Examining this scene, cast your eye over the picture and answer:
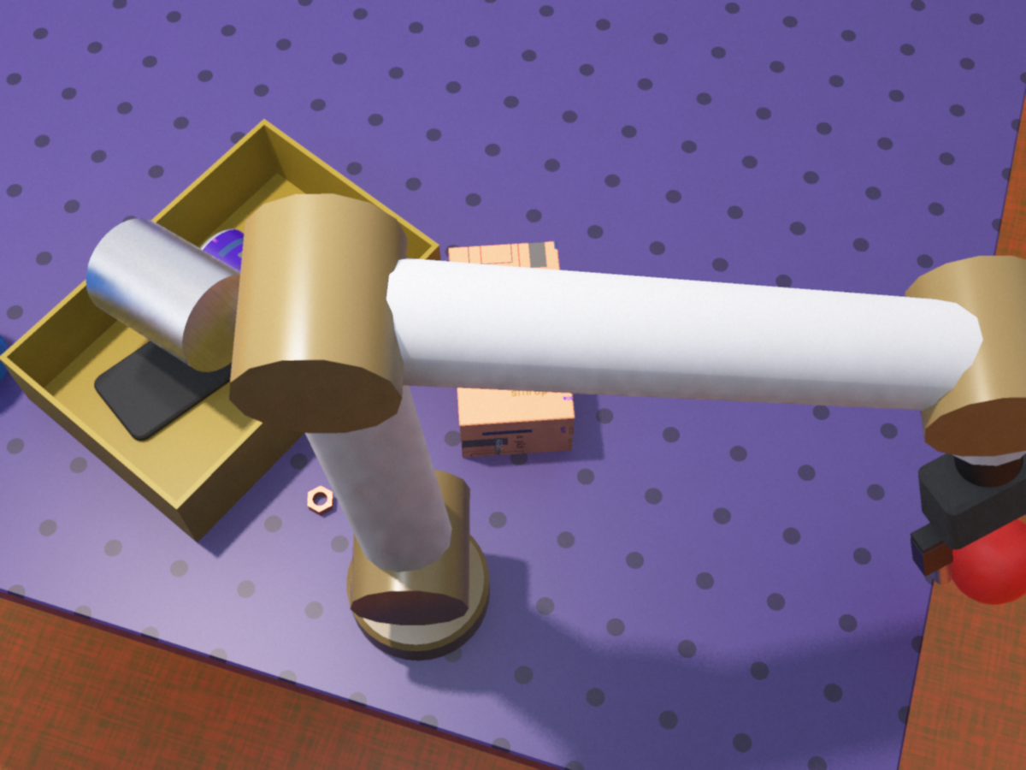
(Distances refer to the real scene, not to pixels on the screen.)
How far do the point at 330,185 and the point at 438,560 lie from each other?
0.394 metres

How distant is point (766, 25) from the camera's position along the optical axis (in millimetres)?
1339

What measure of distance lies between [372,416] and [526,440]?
0.439 m

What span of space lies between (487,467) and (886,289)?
38.3cm

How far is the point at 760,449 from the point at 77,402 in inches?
22.36

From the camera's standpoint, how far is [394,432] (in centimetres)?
76.3

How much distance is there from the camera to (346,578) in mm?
1096

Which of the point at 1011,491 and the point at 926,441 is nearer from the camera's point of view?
the point at 926,441

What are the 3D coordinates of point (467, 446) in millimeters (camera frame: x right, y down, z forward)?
(-37, 49, 1120)

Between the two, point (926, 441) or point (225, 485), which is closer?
point (926, 441)

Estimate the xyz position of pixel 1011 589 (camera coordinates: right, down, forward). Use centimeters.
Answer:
(35.1, 14.4, 98.2)

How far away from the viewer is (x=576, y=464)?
113.9 cm

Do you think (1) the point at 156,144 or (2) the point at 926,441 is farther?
(1) the point at 156,144

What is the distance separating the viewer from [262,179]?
1.247 m

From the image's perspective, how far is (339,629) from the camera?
107.8cm

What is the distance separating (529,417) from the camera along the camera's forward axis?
42.74 inches

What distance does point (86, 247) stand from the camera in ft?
4.038
